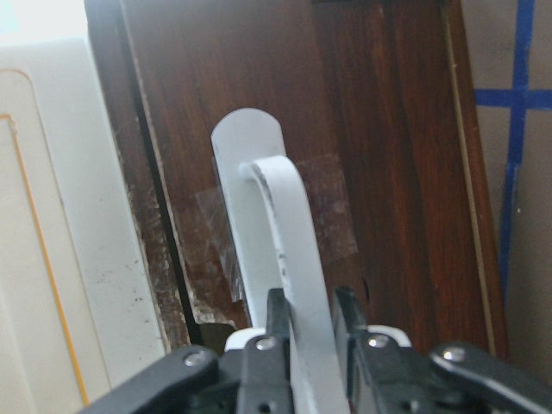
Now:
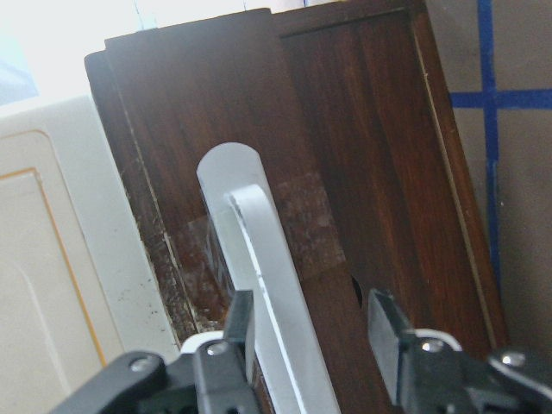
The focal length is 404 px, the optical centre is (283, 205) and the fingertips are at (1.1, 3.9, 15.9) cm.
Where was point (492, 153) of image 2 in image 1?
[514, 157]
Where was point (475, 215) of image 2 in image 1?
[489, 220]
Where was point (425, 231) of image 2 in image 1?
[438, 233]
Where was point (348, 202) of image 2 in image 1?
[363, 192]
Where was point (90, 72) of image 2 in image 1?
[90, 9]
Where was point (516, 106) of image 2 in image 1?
[549, 107]
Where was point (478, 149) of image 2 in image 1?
[499, 151]
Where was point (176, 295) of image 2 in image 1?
[167, 281]
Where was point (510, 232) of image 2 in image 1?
[523, 240]
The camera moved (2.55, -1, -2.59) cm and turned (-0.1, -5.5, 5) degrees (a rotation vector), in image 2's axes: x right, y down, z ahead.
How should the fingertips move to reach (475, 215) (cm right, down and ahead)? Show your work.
In image 1: (489, 220)
Lens distortion: small
With the camera's turn undone = (489, 220) rotated by (0.1, 5.5, -5) degrees = (541, 199)
Parallax in x = 541 - 475 = 66 px
Pixels from centre = 541 - 283 = 258 px
Depth = (focal length * move right - pixels from centre * move ahead) / parallax = (404 * 2.55 - 258 * (-2.59)) / 66 = (1030.2 - (-668.22)) / 66 = 1698.42 / 66 = 25.7 cm
Right of the camera = (x - centre x) * depth / focal length = (475 - 283) * 25.7 / 404 = 12.2 cm
Down from the camera = (y - centre y) * depth / focal length = (215 - 205) * 25.7 / 404 = 0.6 cm
From the fingertips = (right, down, depth) - fingertips = (12.2, 0.6, 25.7) - (1.1, 3.9, 15.9) = (11.1, -3.3, 9.8) cm
Is that point where the fingertips would close? no
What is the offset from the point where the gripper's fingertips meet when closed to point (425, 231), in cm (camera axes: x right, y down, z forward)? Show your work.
In image 1: (438, 233)
Lens distortion: small
With the camera's turn undone = (438, 233) rotated by (0.1, 5.5, -5) degrees = (486, 218)
Parallax in x = 486 - 425 = 61 px
Pixels from centre = 486 - 283 = 203 px
Depth = (focal length * move right - pixels from centre * move ahead) / parallax = (404 * 2.55 - 203 * (-2.59)) / 61 = (1030.2 - (-525.77)) / 61 = 1555.97 / 61 = 25.5 cm
Right of the camera = (x - centre x) * depth / focal length = (425 - 283) * 25.5 / 404 = 9.0 cm
Down from the camera = (y - centre y) * depth / focal length = (231 - 205) * 25.5 / 404 = 1.6 cm
From the fingertips = (right, down, depth) - fingertips = (9.0, 1.6, 25.5) - (1.1, 3.9, 15.9) = (7.9, -2.3, 9.6) cm
Is that point where the fingertips would close? no
